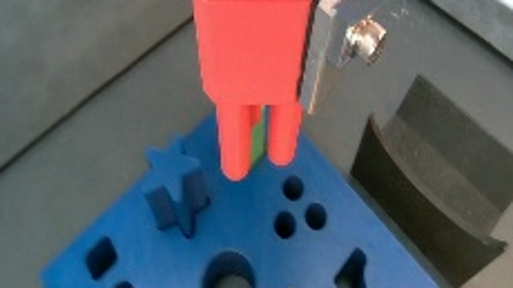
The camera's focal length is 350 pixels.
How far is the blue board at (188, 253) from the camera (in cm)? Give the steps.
Actual size ≈ 27.6 cm
Opposite edges: (63, 253), (409, 253)
Apparent size = 409 - 63 = 346 px
Distance from the camera = focal length * actual size / apparent size = 350 * 27.6 / 346 = 27.9 cm
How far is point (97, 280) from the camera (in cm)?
27.1
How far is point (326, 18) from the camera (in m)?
0.11
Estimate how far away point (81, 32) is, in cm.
40.2
